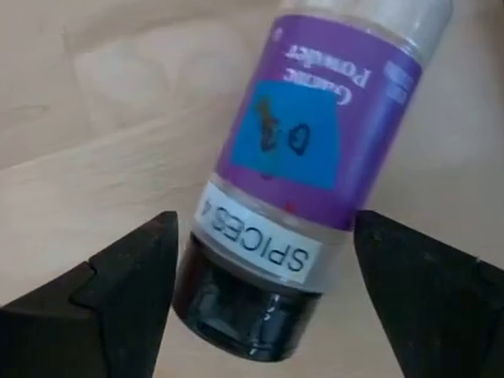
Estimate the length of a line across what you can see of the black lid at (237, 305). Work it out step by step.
Actual span ~ 2.1 cm
Edges: (218, 347), (251, 275)
Span in the image = sqrt((251 - 218)**2 + (347 - 275)**2) = 79 px
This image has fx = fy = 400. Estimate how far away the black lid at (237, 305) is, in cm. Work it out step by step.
Depth = focal length * actual span / span in the image = 400 * 2.1 / 79 = 10.6 cm
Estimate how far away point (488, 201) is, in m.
0.138
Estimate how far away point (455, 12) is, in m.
0.135
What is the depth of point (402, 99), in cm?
10.4
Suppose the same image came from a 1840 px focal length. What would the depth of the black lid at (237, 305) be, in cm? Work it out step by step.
Depth = focal length * actual span / span in the image = 1840 * 2.1 / 79 = 48.9 cm
